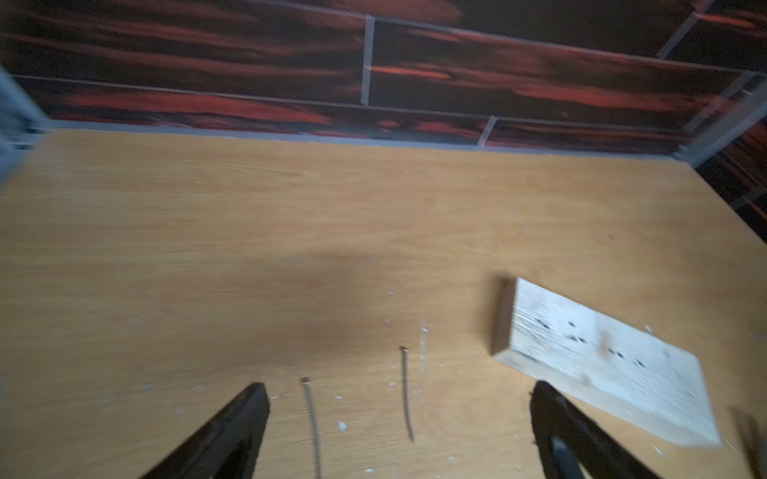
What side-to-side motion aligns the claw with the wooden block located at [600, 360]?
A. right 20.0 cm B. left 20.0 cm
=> A. right 20.0 cm
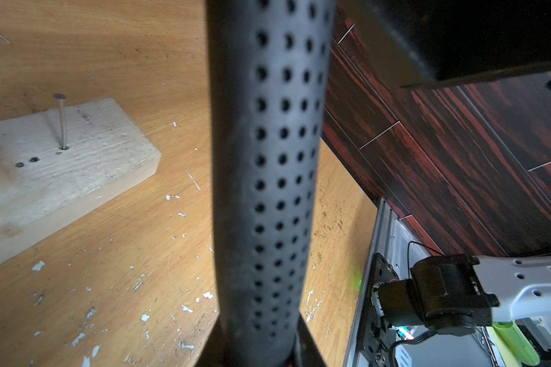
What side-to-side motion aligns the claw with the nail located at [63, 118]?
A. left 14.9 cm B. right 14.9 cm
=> A. left 14.9 cm
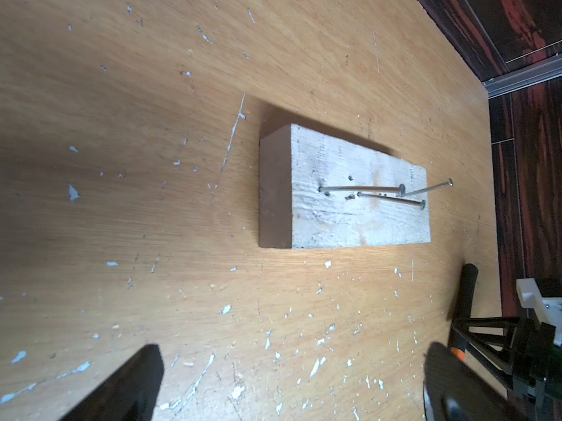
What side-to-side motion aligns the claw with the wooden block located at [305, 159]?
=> Right 1.4 cm.
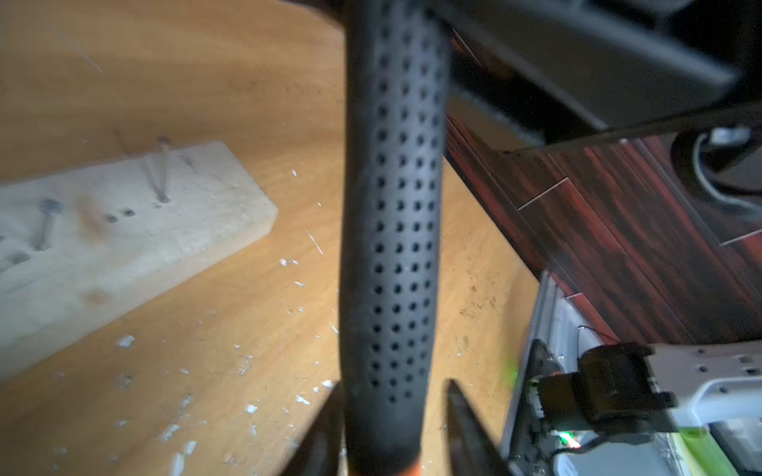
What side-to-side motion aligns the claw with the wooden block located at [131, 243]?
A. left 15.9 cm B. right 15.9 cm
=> A. left 15.9 cm
